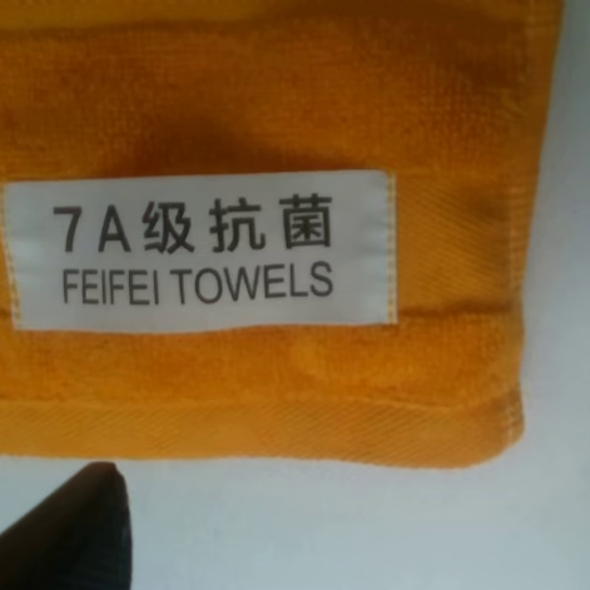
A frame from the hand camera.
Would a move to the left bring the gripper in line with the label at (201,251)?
yes
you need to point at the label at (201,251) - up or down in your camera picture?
Judging by the wrist camera, the tool tip reaches alignment with the label at (201,251) by moving up.
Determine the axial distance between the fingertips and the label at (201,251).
Along the tool axis, the label at (201,251) sits beyond the tool tip by 3.8 centimetres.
